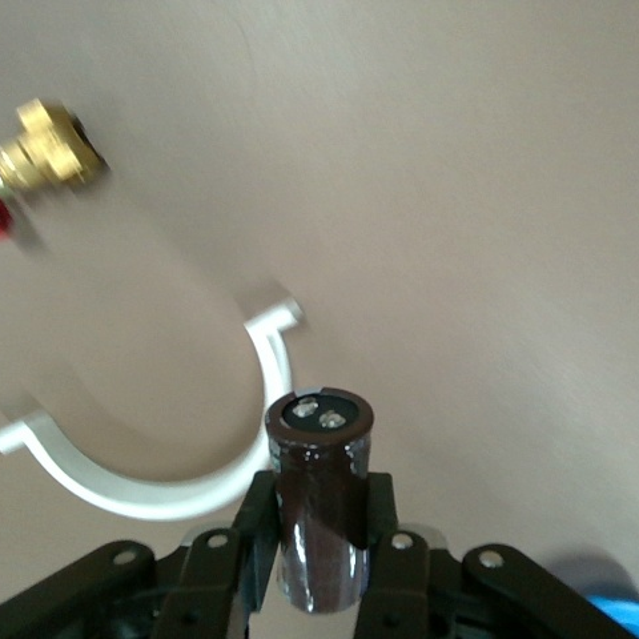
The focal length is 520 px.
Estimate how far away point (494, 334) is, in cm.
29.9
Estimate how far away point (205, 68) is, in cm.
27.0
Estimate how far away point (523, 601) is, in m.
0.096
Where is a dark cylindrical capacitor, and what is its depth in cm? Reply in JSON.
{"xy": [318, 429], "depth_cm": 14.0}
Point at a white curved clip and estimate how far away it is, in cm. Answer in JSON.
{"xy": [124, 495], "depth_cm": 31.5}
